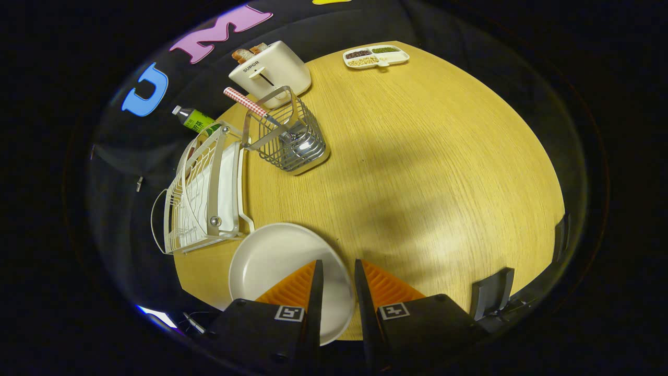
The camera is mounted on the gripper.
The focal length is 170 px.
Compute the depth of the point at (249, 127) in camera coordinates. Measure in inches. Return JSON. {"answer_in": 7.0}
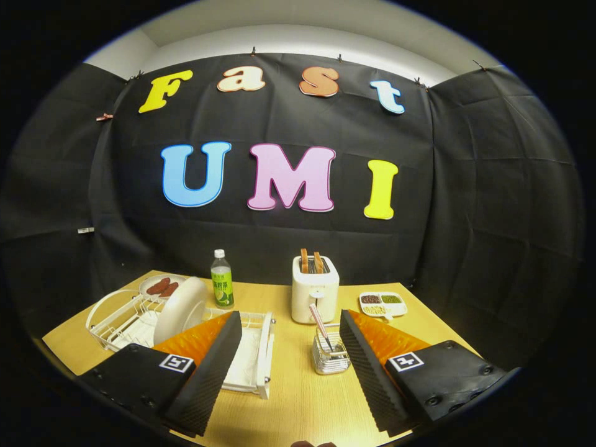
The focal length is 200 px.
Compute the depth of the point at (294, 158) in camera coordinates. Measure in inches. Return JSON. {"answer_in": 31.1}
